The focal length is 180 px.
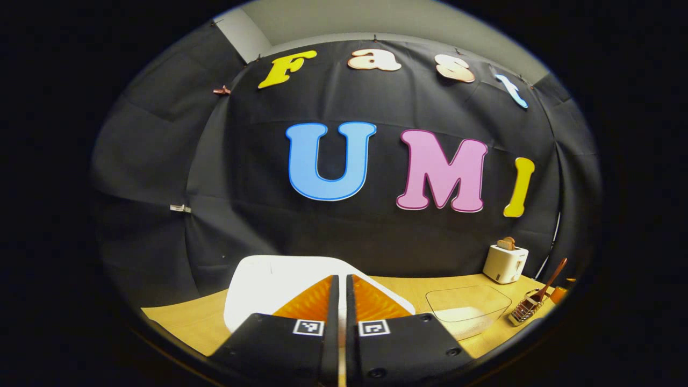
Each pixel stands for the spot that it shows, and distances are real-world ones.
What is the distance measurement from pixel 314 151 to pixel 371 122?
226mm

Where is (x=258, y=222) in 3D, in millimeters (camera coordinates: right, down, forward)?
(-369, 112, 660)

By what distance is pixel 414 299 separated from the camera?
0.443m

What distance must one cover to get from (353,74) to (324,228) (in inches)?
27.53

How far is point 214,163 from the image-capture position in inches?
23.67

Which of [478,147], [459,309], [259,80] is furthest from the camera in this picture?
[259,80]

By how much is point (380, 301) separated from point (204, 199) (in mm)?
807

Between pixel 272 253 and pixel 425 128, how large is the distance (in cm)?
84.8

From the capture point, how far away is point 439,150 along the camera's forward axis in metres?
0.495

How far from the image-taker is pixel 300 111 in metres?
0.551

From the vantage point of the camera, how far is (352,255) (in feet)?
2.068

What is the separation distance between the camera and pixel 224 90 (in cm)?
56.5

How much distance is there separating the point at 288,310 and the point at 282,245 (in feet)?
2.170

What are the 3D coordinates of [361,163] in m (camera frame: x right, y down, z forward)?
(0.052, -0.132, 0.541)

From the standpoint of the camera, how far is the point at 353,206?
0.577 meters

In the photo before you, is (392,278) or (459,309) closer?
(459,309)

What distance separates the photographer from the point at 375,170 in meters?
0.543

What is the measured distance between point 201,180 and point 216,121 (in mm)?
343

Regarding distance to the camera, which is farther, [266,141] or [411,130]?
[266,141]

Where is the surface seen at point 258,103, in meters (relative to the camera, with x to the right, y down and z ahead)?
(-0.381, -0.478, 0.573)

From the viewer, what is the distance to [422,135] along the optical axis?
499 millimetres

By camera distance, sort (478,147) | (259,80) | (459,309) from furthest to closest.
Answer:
(259,80) > (478,147) > (459,309)

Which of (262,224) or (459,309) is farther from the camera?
(262,224)
